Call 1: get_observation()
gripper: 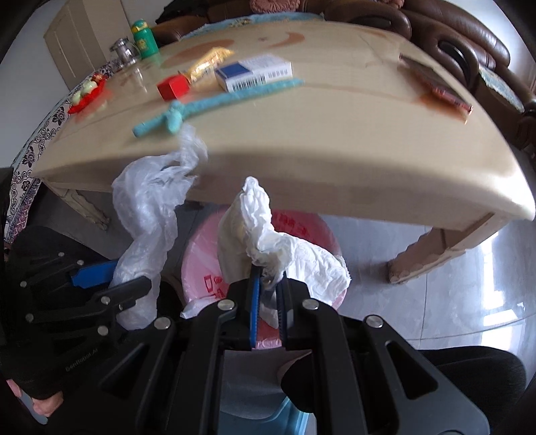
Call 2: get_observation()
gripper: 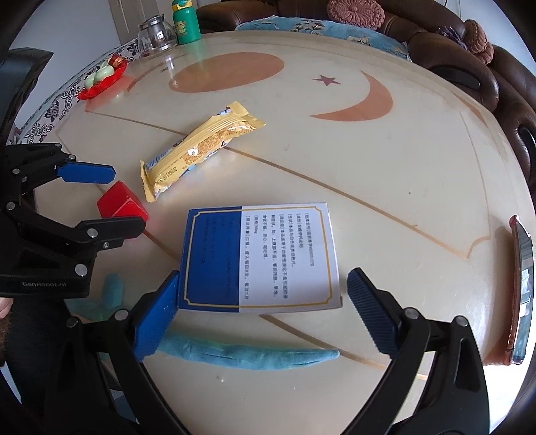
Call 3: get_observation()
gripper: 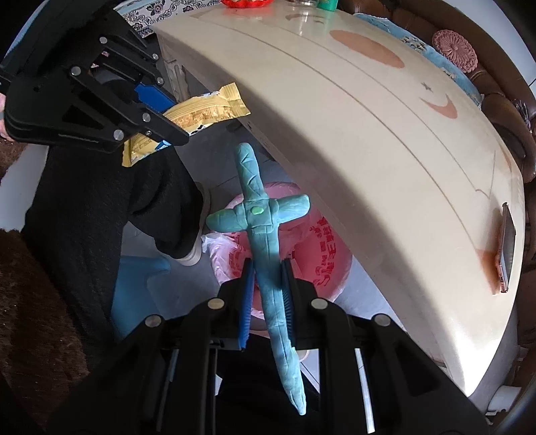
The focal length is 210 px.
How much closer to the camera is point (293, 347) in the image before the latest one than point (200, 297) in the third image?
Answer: 46 cm
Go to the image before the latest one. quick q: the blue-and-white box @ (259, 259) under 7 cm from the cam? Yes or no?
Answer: No
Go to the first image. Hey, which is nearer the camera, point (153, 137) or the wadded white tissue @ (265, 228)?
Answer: The wadded white tissue @ (265, 228)
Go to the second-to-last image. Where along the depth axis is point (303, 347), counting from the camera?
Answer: 10 cm
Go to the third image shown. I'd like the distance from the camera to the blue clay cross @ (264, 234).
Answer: 12 cm
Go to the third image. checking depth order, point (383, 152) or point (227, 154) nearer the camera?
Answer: Point (383, 152)
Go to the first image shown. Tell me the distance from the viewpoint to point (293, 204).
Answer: 21 cm
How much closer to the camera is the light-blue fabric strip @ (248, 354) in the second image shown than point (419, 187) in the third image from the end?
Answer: 5 cm
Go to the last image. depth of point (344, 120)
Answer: 22 cm
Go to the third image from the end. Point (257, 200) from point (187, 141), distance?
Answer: 8 cm
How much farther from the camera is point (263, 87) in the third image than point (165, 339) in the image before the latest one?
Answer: 14 cm
